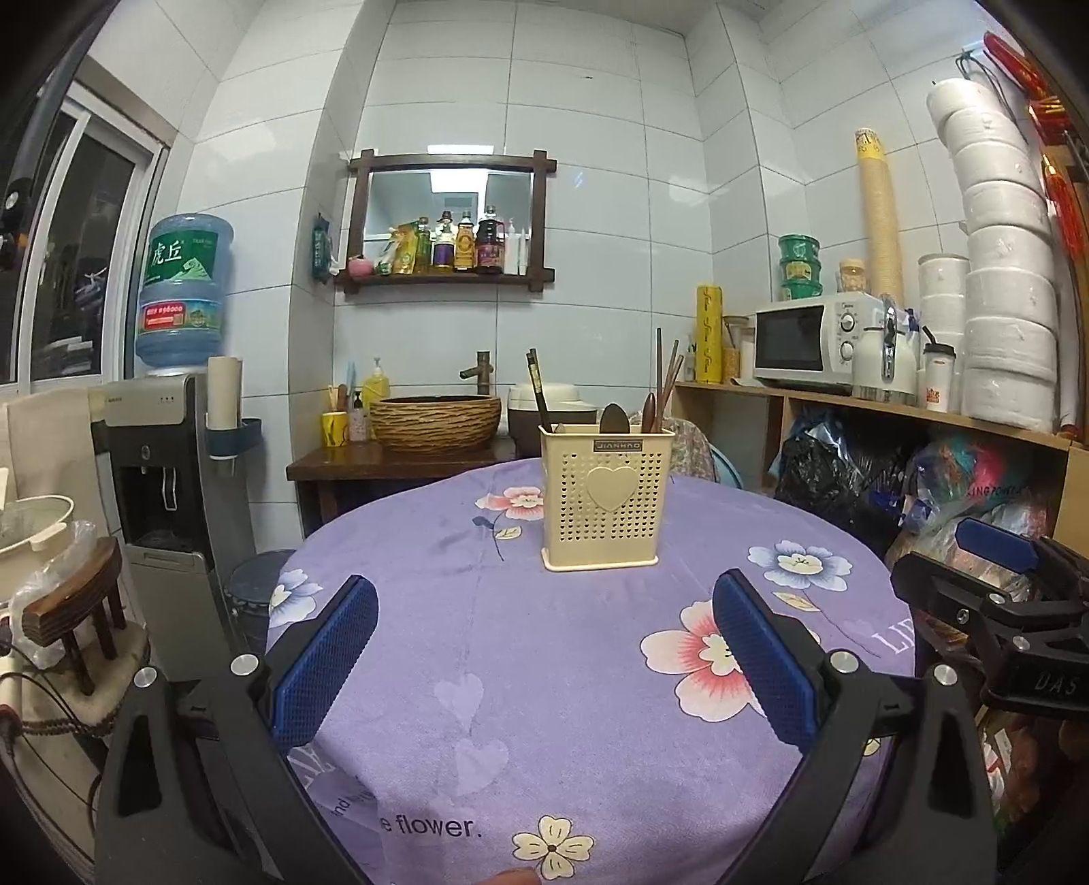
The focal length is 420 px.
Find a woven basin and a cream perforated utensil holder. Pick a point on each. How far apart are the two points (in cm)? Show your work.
Woven basin: pixel (406, 422), depth: about 100.8 cm
Cream perforated utensil holder: pixel (603, 480), depth: about 43.0 cm
Gap across the image: about 42.4 cm
Depth gap = 100.8 - 43.0 = 57.8 cm
Total distance = sqrt(gap across the image^2 + depth gap^2) = sqrt(42.4^2 + 57.8^2) = 71.7 cm
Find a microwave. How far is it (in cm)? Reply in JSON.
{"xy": [807, 339], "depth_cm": 96.2}
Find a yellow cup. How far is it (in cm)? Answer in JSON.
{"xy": [334, 422], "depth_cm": 118.0}
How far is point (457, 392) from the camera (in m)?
1.427
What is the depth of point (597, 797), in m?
0.170
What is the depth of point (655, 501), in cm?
44.6
